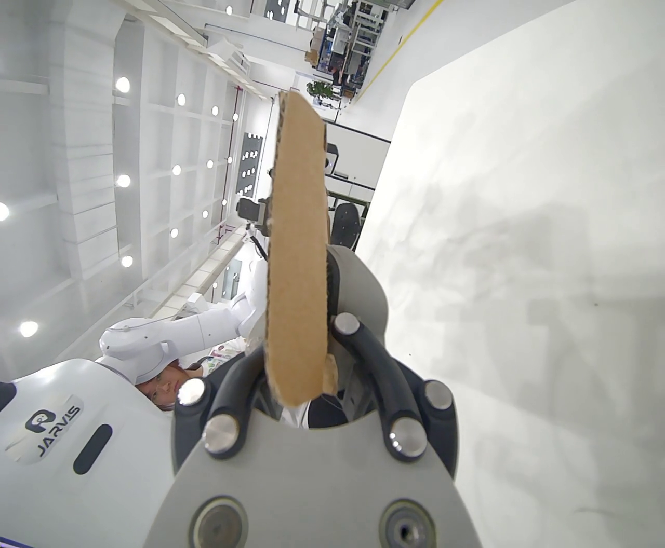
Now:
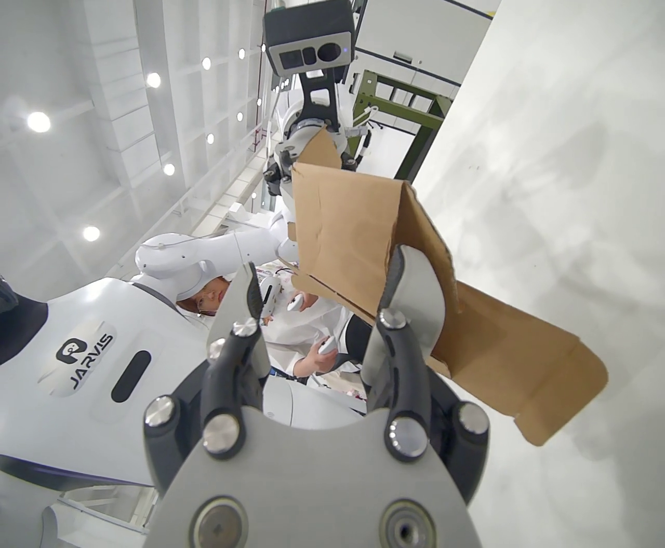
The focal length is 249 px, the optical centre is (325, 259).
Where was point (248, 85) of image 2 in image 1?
[214, 188]
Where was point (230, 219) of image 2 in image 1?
[188, 310]
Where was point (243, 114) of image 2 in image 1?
[209, 212]
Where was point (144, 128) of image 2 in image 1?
[106, 222]
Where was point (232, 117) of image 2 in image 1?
[197, 214]
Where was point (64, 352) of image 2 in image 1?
[33, 422]
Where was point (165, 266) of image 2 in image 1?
[128, 347]
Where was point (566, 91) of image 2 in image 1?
[419, 206]
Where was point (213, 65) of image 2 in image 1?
[182, 172]
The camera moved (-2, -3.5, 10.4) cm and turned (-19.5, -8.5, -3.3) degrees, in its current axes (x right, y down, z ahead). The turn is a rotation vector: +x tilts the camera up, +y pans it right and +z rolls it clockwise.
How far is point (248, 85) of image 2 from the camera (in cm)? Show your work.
In image 1: (214, 188)
Lens distortion: small
With the camera's turn undone = (214, 188) rotated by (19.5, 8.5, 3.3) degrees = (248, 83)
Parallax in y = 83 - 85 = -2 px, too small to triangulate
Depth by eye: about 576.7 cm
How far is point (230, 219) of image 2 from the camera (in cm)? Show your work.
In image 1: (188, 310)
Lens distortion: small
With the camera's turn undone = (188, 310) rotated by (19.5, 8.5, 3.3) degrees = (233, 217)
Parallax in x = 233 - 230 = 3 px, too small to triangulate
Depth by eye: about 558.8 cm
